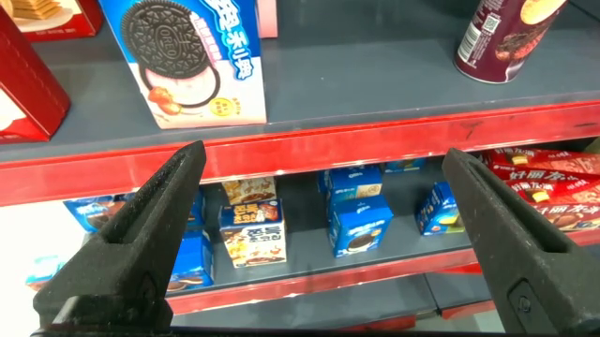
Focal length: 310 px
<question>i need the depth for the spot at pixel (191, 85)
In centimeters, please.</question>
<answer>24.0 cm</answer>
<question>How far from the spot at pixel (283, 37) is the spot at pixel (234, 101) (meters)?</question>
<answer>0.142 m</answer>
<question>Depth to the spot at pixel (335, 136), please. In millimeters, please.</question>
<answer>287 mm</answer>
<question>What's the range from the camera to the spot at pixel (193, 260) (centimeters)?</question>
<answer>54.1 cm</answer>
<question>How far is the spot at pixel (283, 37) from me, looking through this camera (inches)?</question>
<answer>14.0 in</answer>
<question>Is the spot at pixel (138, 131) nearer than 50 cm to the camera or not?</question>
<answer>yes</answer>
